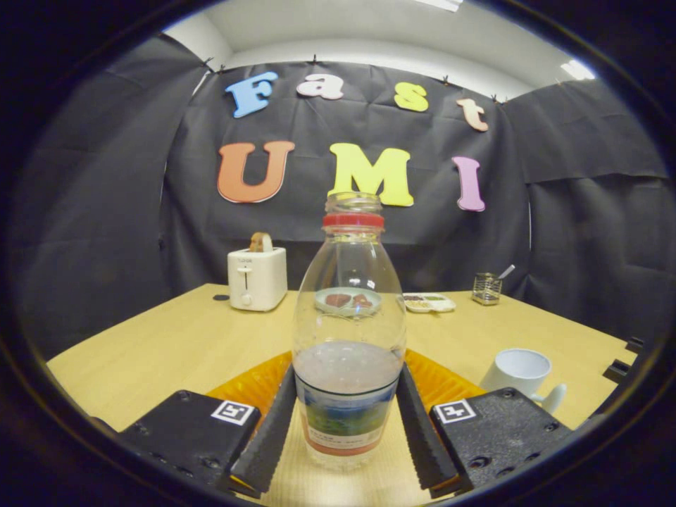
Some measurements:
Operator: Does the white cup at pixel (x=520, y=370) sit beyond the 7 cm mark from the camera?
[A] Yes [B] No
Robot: A
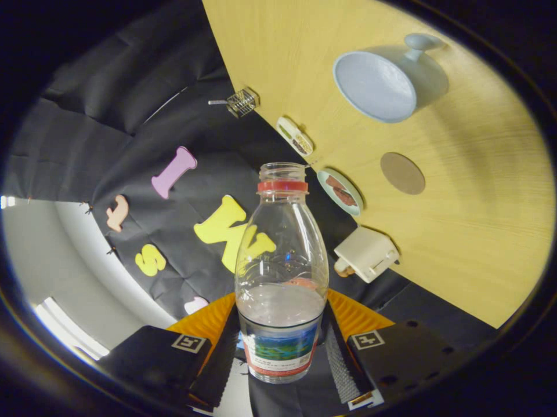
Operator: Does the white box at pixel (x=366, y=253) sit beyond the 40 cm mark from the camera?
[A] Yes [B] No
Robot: A
